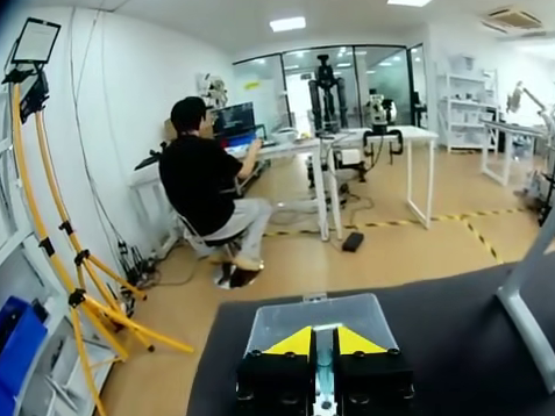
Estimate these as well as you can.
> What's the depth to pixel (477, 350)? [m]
It's roughly 0.16m from the lens.
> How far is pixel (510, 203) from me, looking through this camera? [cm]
Roughly 166cm.
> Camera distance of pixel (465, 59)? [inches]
About 112in from the camera.
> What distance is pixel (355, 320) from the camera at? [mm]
232mm from the camera.
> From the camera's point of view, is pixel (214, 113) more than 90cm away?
yes
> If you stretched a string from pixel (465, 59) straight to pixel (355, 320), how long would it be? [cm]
497cm
